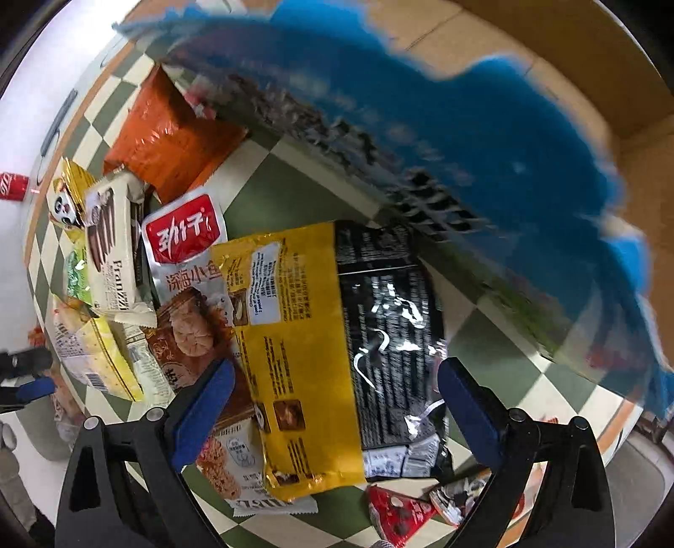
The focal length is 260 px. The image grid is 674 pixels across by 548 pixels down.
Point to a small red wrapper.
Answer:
[396,519]

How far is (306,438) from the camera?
123mm

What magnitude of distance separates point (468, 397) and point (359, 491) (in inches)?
5.87

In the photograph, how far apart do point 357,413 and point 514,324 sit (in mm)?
117

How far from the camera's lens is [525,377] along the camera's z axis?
0.145 metres

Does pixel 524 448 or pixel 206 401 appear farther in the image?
pixel 206 401

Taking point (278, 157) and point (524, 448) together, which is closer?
point (524, 448)

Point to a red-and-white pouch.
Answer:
(181,236)

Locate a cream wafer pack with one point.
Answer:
(110, 249)

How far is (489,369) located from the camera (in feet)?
0.482

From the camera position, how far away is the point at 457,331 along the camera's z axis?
14.8 cm

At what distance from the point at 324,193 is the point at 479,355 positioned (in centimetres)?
14.2

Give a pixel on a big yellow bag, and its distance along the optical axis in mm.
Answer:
(295,337), 122 mm

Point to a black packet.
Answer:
(388, 312)

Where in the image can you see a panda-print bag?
[68, 198]

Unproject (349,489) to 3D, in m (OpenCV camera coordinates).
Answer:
(0.010, 0.160, 0.157)

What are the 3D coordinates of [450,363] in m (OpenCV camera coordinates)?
(0.046, 0.033, 0.096)

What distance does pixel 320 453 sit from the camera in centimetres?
12.2

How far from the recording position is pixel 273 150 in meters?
0.151

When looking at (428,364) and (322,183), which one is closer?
(428,364)

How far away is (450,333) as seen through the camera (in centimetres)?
14.9

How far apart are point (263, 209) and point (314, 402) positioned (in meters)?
0.116

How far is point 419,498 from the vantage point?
15.5 cm
